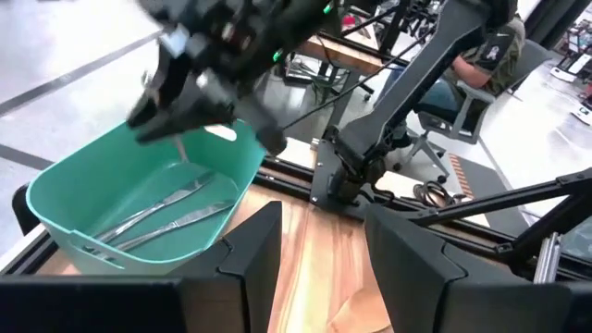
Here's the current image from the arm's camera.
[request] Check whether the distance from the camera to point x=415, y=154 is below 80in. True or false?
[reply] False
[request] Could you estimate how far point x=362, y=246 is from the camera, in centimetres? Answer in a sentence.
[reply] The camera sees point x=362, y=246 at a depth of 54.4cm.
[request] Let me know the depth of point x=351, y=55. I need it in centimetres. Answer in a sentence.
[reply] The distance between the lens and point x=351, y=55 is 137.7cm.
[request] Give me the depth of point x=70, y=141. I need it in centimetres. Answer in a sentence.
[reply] The estimated depth of point x=70, y=141 from the camera is 165.3cm.
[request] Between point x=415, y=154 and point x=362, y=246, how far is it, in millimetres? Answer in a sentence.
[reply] The actual distance between point x=362, y=246 and point x=415, y=154 is close to 2460mm.
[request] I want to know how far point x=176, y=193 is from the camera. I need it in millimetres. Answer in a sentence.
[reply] The depth of point x=176, y=193 is 487mm.
